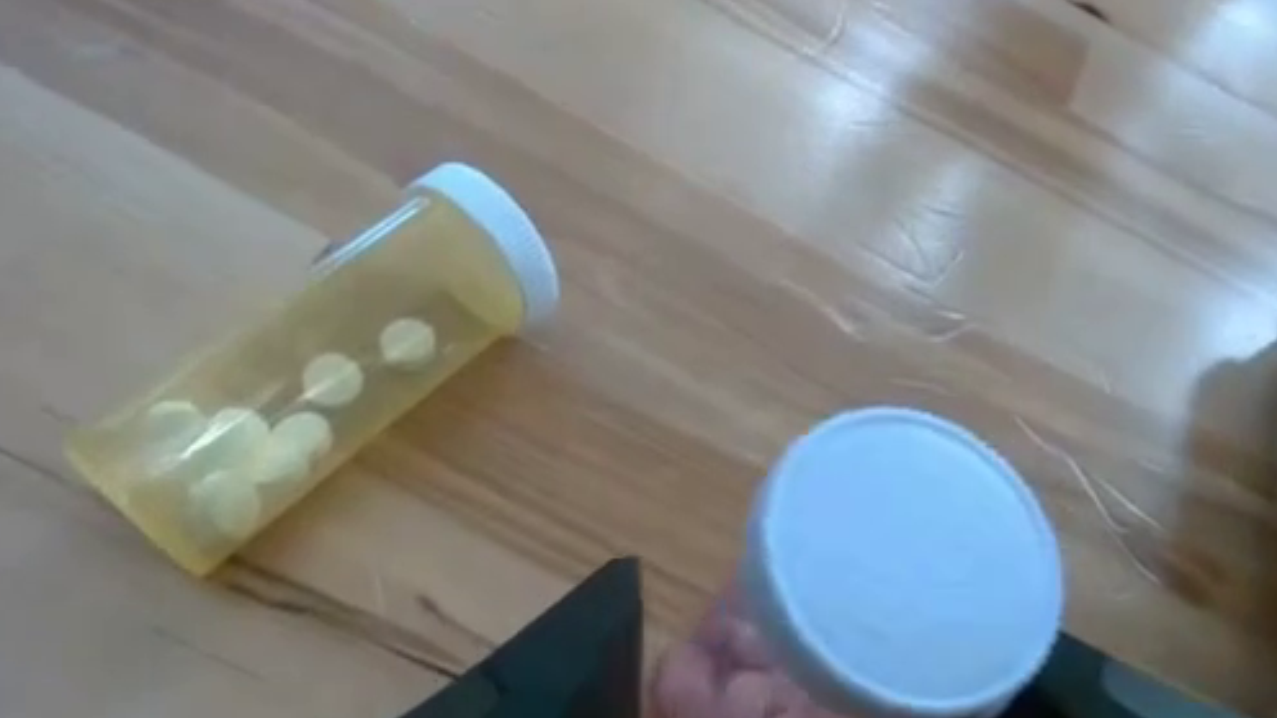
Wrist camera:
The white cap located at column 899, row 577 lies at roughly 0.063 metres from the camera.
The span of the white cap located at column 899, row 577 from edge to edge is 0.025 metres.
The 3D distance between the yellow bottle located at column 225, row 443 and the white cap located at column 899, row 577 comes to 0.089 metres.
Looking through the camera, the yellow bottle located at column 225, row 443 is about 0.108 metres away.
